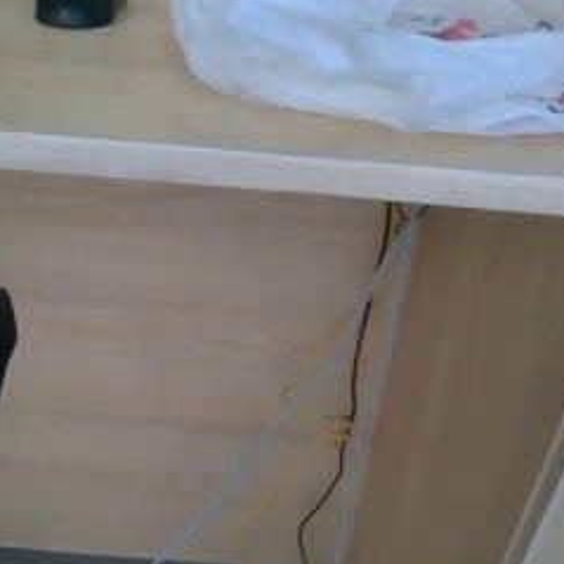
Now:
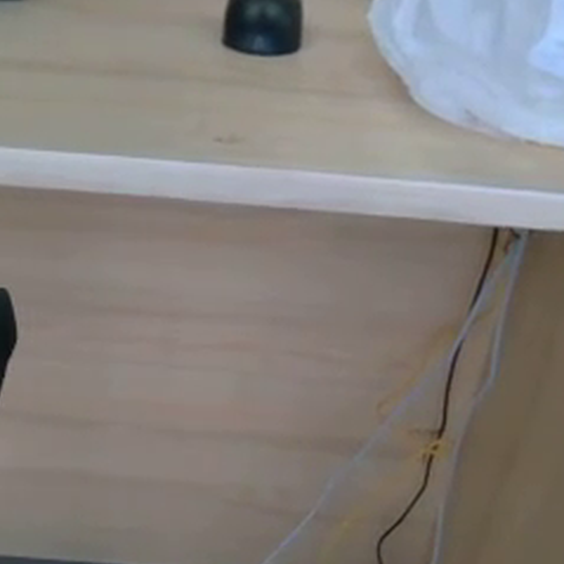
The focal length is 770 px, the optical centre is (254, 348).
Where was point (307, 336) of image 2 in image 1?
[212, 320]
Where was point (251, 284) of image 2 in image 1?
[152, 267]
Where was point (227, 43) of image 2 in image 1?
[38, 17]
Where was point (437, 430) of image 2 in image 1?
[348, 415]
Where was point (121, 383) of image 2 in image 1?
[34, 366]
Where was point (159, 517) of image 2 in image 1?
[83, 502]
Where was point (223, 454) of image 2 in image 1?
[139, 438]
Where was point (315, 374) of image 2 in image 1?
[222, 358]
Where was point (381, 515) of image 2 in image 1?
[300, 501]
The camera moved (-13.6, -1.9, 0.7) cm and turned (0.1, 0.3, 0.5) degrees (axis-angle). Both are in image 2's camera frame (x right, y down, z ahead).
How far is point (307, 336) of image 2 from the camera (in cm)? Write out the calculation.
In image 1: (212, 320)
Lens distortion: small
Without the rotation = (212, 320) rotated by (-0.1, -0.3, -0.5) degrees = (208, 322)
Parallax in x = 208 - 307 = -99 px
Pixels from centre = 208 - 254 = -46 px
Depth = (focal length * move right - pixels from centre * move ahead) / parallax = (770 * (-13.6) - (-46) * 0.7) / (-99) = (-10472 - (-32.2)) / (-99) = -10439.8 / (-99) = 105.5 cm
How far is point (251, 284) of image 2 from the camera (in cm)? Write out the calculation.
In image 1: (152, 267)
Lens distortion: small
Without the rotation = (152, 267) rotated by (-0.1, -0.3, -0.5) degrees = (147, 269)
Parallax in x = 147 - 251 = -104 px
Pixels from centre = 147 - 254 = -107 px
Depth = (focal length * move right - pixels from centre * move ahead) / parallax = (770 * (-13.6) - (-107) * 0.7) / (-104) = (-10472 - (-74.9)) / (-104) = -10397.1 / (-104) = 100.0 cm
